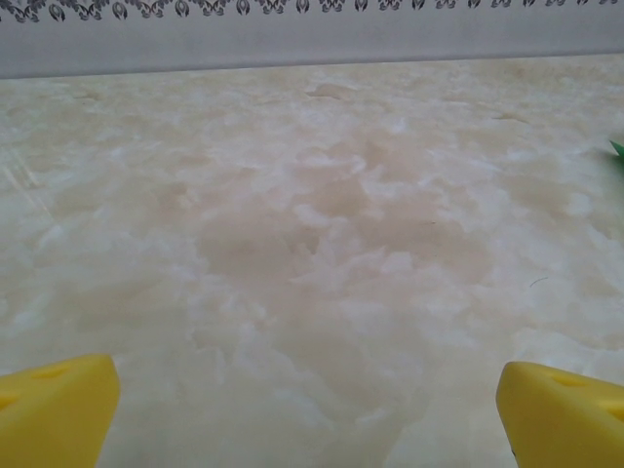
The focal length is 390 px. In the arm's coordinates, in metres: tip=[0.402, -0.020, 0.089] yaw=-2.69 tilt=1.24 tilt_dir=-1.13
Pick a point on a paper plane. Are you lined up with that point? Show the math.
Paper plane: pixel (618, 148)
Going straight down, the gripper lands at: (299, 463)
Gap right in the image ≈ 0.228 m
Gap up in the image ≈ 0.200 m
Image right, in the arm's axes = (cos(yaw), sin(yaw)) = (cos(-2.69), sin(-2.69)) = (-0.900, -0.436)
Image up, in the arm's axes = (-sin(yaw), cos(yaw)) = (0.436, -0.900)
Move = gap right × image right + gap up × image up = 0.228 × (-0.900, -0.436) + 0.200 × (0.436, -0.900) = (-0.118, -0.279) m
Target = tip + move = (0.402, -0.020) + (-0.118, -0.279) = (0.284, -0.299) m
Distance to move = √((-0.118)² + (-0.279)²) = 0.303 m
Lined up (within 0.02 m)? 0.303 ≥ 0.02, so no
